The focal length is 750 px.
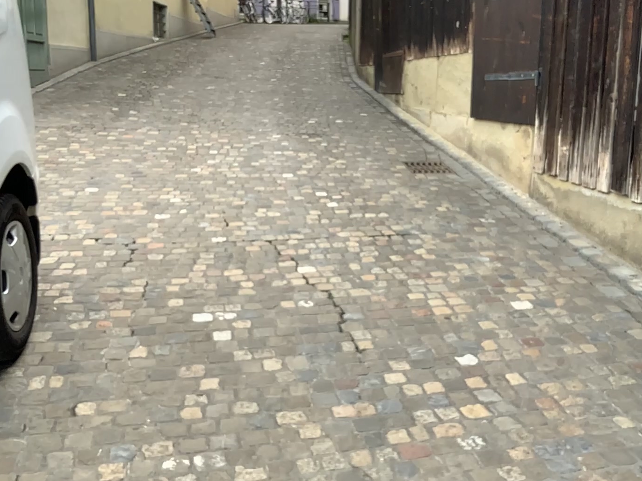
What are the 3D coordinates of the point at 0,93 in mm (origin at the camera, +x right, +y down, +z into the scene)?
(-1168, -536, 2773)

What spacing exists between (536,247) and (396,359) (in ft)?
5.94

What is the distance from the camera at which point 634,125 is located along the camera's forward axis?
4.06 metres

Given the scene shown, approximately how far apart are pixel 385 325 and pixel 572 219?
2029 millimetres

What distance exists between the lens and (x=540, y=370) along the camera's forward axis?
308 cm

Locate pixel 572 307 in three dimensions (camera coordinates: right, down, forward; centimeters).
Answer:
(125, 34, 371)

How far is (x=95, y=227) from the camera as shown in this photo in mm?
4750

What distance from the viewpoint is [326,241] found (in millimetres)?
4648

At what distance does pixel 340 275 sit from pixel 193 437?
1656 mm

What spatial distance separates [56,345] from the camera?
10.6ft

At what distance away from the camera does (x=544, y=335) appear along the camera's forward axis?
11.2 feet

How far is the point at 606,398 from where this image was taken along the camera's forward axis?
2866 millimetres

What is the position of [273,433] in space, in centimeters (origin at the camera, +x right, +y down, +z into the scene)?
(-16, 67, 264)

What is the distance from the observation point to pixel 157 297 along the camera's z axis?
3.76 m

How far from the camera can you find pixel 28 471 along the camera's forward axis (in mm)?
2397

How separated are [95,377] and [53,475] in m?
0.63
